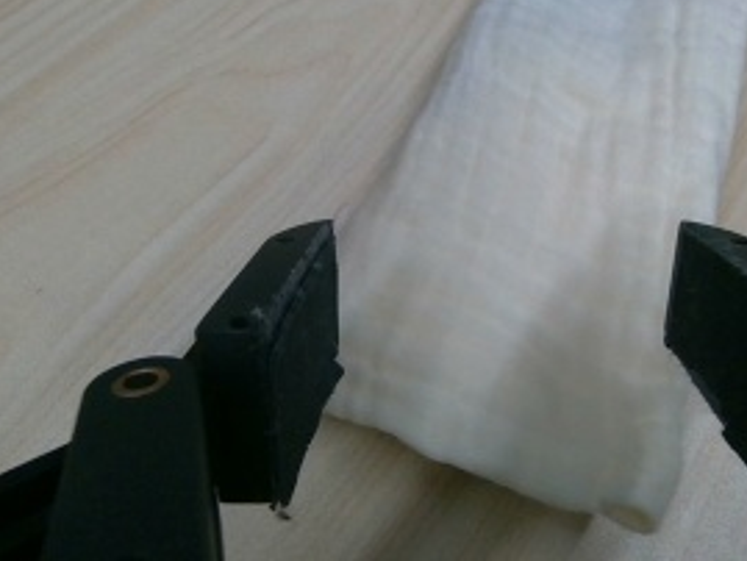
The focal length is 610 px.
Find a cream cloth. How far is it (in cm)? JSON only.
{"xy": [506, 234], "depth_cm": 14.7}
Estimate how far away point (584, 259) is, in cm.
14.5
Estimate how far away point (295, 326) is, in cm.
7.6
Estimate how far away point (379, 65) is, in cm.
16.6
